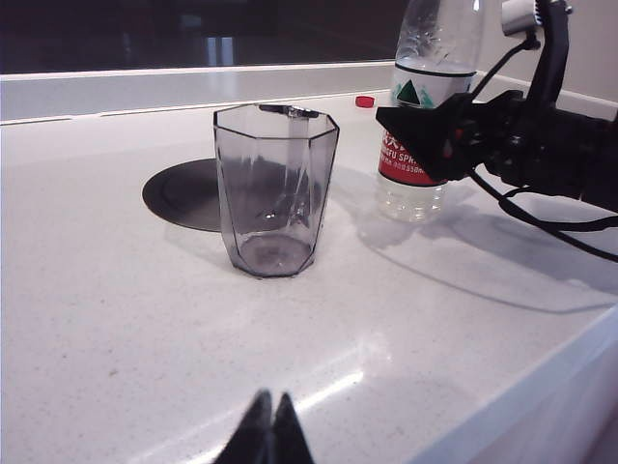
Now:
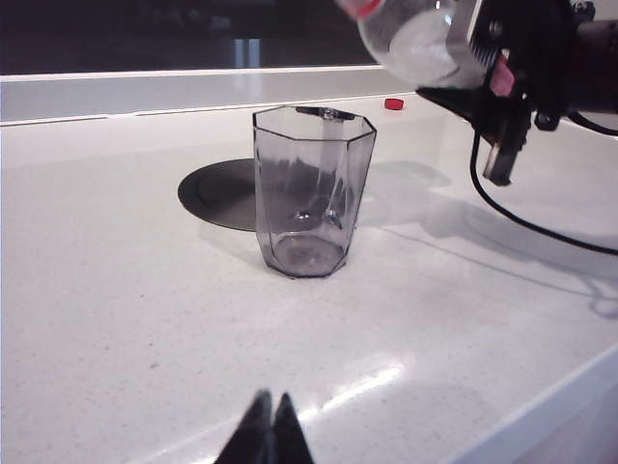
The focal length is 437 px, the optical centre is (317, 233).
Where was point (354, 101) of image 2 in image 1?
[324, 99]
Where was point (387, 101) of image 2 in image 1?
[358, 98]
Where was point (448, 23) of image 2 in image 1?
moved
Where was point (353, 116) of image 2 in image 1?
[317, 114]
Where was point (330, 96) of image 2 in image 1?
[302, 94]
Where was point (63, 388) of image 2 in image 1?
[18, 398]
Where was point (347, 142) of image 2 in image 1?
[308, 140]
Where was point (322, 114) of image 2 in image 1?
[286, 112]
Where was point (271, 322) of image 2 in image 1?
[236, 323]
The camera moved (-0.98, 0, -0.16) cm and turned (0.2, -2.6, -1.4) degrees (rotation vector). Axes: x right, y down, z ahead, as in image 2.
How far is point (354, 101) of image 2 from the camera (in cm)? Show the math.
Same point in image 1: (324, 99)
Lens distortion: small
With the camera's turn undone = (324, 99) rotated by (-0.2, 2.6, 1.4) degrees = (347, 101)
Disparity in x = 347 - 354 = -7 px, too small to triangulate
Depth ~ 77.7 cm
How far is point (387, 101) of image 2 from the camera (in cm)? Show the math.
Same point in image 1: (358, 98)
Lens distortion: small
With the camera's turn undone = (358, 98) rotated by (-0.2, 2.6, 1.4) degrees = (381, 100)
Disparity in x = 381 - 387 = -6 px, too small to triangulate
Depth ~ 76.3 cm
